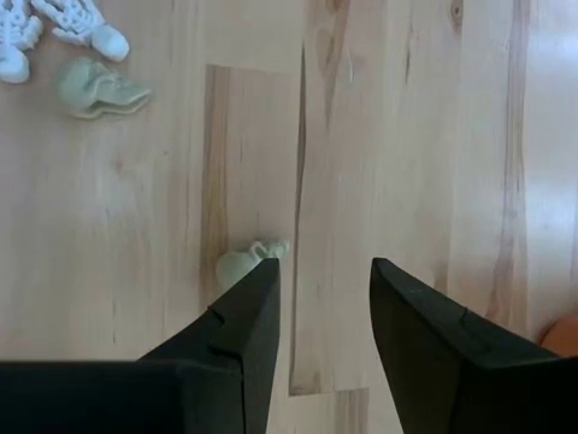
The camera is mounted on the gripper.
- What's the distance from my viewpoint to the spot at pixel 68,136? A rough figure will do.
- Depth: 16 centimetres.
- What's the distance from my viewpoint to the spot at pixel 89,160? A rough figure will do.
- Depth: 16 centimetres.
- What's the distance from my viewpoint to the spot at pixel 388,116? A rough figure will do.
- Depth: 20 centimetres.
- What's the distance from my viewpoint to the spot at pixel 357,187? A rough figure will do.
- Depth: 19 centimetres.
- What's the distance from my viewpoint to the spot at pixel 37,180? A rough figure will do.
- Depth: 16 centimetres.
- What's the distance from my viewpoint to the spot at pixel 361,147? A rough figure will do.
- Depth: 19 centimetres.
